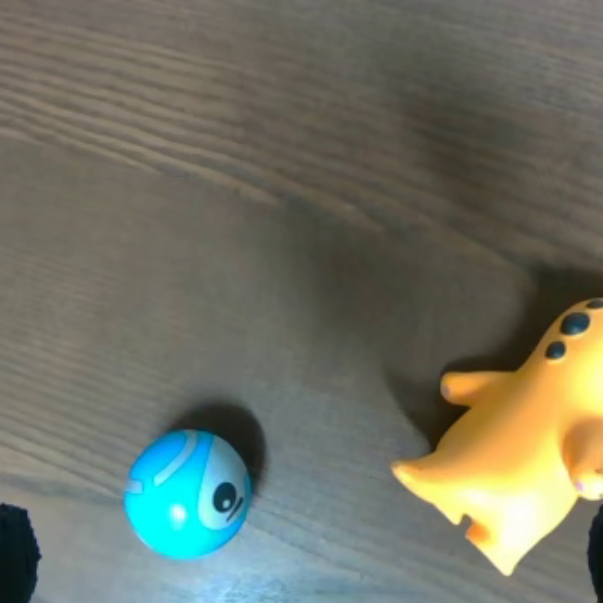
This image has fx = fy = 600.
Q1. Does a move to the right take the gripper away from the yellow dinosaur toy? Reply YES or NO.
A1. NO.

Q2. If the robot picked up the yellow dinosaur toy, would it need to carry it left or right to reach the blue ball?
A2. Left.

